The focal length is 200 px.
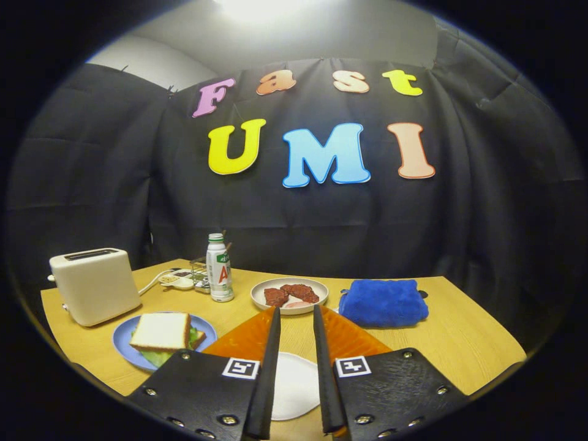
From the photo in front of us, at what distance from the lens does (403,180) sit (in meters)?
0.694

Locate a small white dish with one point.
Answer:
(294, 386)

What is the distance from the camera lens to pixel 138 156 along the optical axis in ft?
2.873

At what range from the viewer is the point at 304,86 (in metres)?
0.798

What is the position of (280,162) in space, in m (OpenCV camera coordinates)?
(-0.057, -0.286, 0.830)

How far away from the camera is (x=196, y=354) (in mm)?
62

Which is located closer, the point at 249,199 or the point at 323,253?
the point at 323,253

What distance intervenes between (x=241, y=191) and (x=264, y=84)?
0.720 metres

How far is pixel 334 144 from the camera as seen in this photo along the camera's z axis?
76.1 cm

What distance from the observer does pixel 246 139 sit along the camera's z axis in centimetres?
86.7

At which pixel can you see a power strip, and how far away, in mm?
(176, 280), 566 mm

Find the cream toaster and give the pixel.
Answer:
[94, 285]

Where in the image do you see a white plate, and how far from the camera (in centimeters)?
(260, 294), 51.3 centimeters

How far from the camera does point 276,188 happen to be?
32.61 inches

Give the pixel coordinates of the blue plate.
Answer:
[122,339]

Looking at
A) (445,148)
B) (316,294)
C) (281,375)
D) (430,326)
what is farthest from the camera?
(445,148)

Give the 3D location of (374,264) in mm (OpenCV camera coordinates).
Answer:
(315, 197, 723)

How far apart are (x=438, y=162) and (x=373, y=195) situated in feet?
1.158

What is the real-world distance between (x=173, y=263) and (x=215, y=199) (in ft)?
1.325

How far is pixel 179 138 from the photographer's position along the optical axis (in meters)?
0.938

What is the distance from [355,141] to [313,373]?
2.806 ft

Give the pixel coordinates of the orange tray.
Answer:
(352, 339)

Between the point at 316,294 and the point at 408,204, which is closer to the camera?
the point at 316,294
